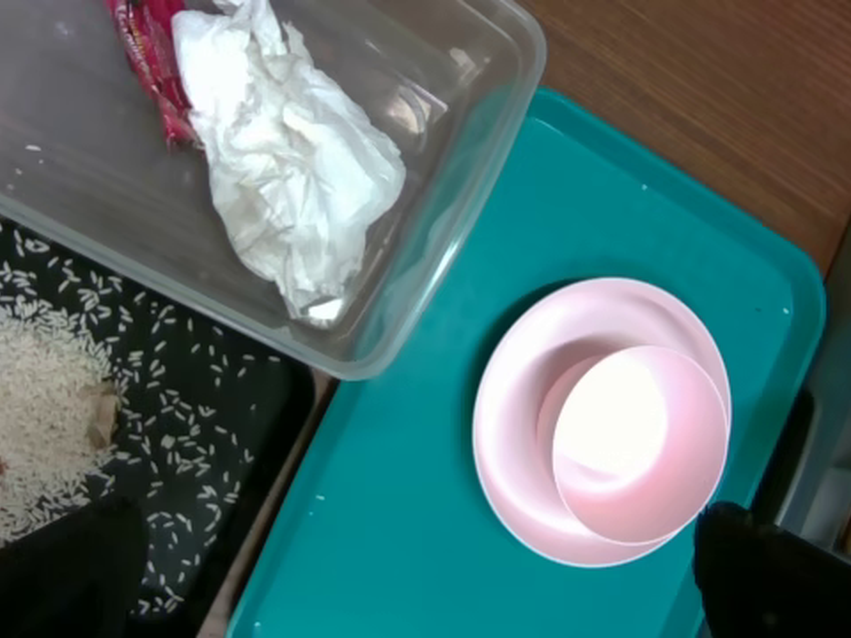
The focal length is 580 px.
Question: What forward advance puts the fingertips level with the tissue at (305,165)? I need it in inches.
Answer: 9.2 in.

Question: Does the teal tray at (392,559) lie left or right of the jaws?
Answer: Left.

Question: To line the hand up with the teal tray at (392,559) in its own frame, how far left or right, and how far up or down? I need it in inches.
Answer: Left: 0.8 in and down: 8.6 in.

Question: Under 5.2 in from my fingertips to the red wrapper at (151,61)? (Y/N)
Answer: N.

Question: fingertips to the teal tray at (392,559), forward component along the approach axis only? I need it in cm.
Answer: 18.6 cm.

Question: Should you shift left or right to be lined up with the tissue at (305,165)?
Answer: Left.

